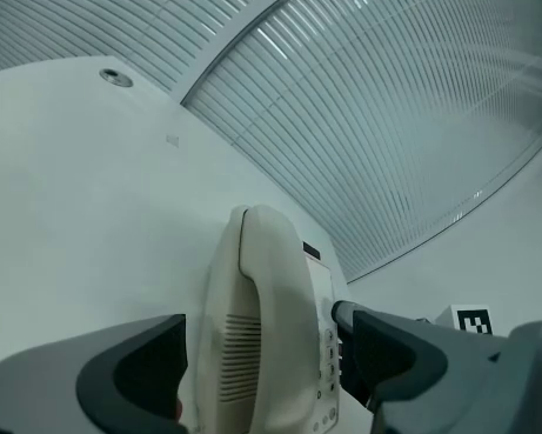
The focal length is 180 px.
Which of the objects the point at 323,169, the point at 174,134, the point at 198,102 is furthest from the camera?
the point at 323,169

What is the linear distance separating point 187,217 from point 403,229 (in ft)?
2.779

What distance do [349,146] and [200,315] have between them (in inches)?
19.91

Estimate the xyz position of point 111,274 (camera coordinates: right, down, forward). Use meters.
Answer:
(-0.110, 0.038, 0.094)

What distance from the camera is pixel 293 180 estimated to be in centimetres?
51.7

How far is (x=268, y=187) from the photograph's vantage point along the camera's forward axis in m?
0.449

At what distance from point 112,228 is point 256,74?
40.5 cm

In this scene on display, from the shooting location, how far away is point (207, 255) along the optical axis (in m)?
0.174

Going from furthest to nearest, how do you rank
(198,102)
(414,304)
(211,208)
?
(414,304) → (198,102) → (211,208)

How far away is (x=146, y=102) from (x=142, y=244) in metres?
0.272

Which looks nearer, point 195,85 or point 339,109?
point 195,85

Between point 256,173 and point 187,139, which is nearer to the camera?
point 187,139

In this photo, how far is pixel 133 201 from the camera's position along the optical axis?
14.0cm

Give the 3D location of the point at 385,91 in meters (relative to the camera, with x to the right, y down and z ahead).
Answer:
(0.282, -0.320, 0.350)

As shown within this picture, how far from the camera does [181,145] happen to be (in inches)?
10.12

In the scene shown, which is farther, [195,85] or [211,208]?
[195,85]

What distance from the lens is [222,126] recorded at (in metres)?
0.410

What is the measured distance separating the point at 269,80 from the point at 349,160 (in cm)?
29.9

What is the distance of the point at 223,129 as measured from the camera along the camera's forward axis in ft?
1.365

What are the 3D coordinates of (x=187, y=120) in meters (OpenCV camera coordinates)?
(-0.168, -0.197, 0.320)

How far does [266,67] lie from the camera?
0.329 metres

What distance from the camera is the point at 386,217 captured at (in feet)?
2.050

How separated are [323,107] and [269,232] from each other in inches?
16.17
